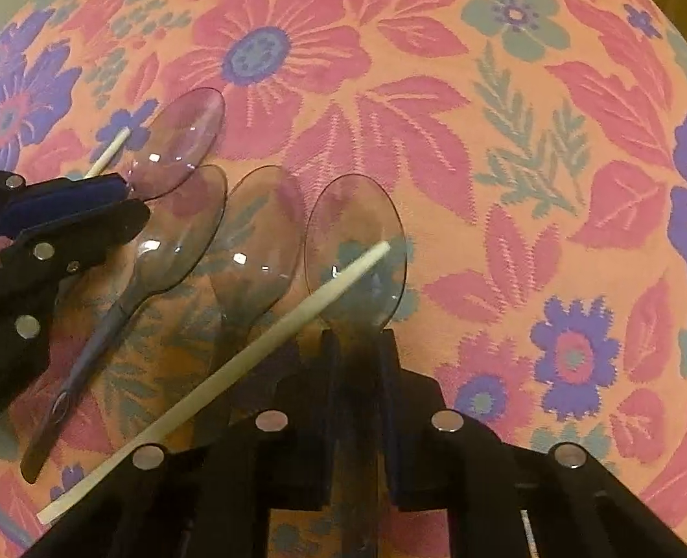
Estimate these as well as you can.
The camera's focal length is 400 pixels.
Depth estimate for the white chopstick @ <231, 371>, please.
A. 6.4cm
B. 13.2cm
B

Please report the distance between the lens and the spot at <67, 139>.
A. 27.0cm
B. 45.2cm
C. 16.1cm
C

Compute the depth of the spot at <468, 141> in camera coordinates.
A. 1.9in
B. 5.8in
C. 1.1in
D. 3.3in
B

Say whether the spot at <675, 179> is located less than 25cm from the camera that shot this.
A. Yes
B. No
A

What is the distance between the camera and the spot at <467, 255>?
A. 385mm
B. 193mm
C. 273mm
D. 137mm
D

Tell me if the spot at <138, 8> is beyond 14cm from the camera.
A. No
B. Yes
B

